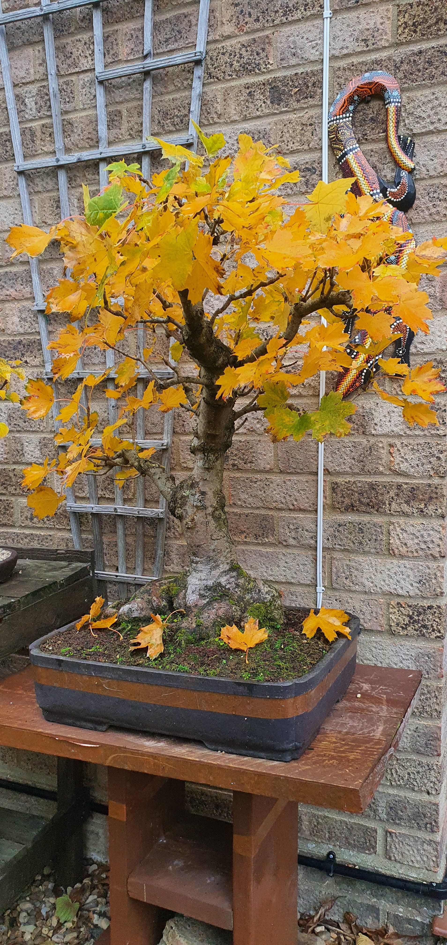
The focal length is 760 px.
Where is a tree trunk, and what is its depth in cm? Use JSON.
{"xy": [209, 539], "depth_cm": 128.1}
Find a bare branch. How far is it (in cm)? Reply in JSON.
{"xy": [301, 315], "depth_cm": 108.2}
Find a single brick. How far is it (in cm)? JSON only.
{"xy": [388, 575], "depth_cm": 155.4}
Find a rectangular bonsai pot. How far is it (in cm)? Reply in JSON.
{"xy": [197, 699], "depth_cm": 109.6}
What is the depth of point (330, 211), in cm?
94.9
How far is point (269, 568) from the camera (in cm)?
166.7
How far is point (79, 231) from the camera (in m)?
0.900
